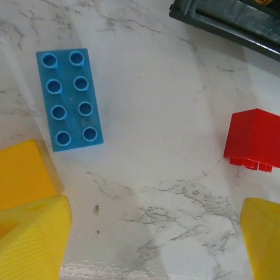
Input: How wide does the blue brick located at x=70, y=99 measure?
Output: I'd say 3.1 centimetres.
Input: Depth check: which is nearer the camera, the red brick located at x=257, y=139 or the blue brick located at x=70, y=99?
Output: The blue brick is in front.
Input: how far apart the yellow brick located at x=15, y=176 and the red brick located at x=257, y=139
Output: The distance is about 15.9 centimetres.
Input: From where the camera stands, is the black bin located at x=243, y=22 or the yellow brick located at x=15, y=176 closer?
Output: The yellow brick is closest.
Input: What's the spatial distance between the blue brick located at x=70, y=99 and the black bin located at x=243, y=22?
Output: About 13.1 centimetres, straight-line.
